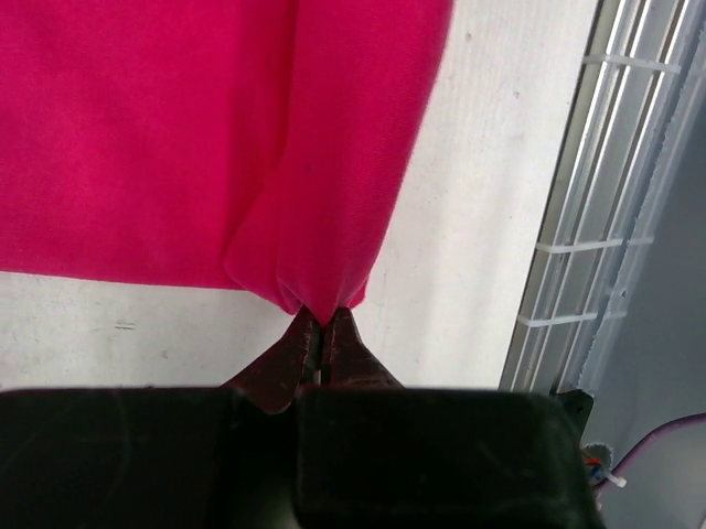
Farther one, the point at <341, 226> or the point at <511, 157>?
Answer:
point at <511, 157>
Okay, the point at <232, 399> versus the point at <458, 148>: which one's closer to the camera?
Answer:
point at <232, 399>
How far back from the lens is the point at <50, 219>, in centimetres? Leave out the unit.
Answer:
13.4
